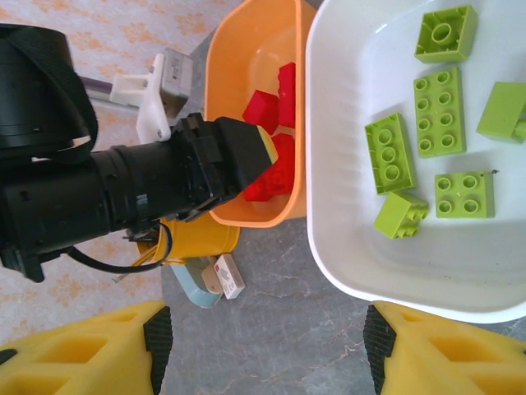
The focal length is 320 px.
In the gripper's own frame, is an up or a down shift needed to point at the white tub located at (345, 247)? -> Down.
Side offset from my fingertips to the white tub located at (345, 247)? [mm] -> Right 67 millimetres.
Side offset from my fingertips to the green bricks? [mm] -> Right 131 millimetres.
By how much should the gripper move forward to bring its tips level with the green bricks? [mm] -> 175 millimetres.
